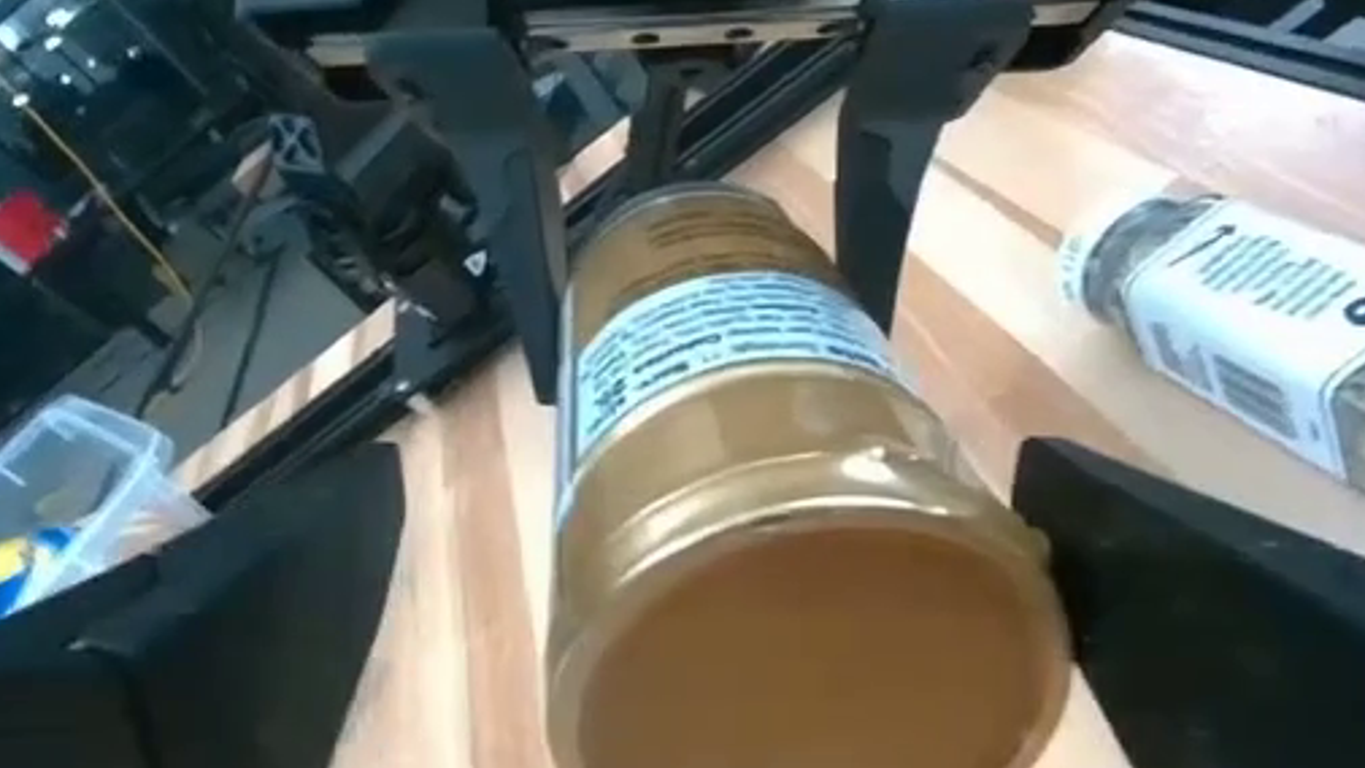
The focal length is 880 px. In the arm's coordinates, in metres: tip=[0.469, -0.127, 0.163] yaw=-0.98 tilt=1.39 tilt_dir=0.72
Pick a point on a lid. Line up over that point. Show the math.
Lid: at (839, 674)
Where the gripper would land: (724, 483)
Error right in the image ≈ 0.006 m
Error up in the image ≈ -0.025 m
Image right, in the arm's axes = (cos(yaw), sin(yaw)) = (cos(-0.98), sin(-0.98)) = (0.557, -0.830)
Image up, in the arm's axes = (-sin(yaw), cos(yaw)) = (0.830, 0.557)
Move = error right × image right + error up × image up = 0.006 × (0.557, -0.830) + (-0.025) × (0.830, 0.557) = (-0.017, -0.019) m
Target = tip + move = (0.469, -0.127) + (-0.017, -0.019) = (0.452, -0.146) m
Distance to move = √((-0.017)² + (-0.019)²) = 0.025 m
Already lined up (within 0.02 m)? 0.025 ≥ 0.02, so no
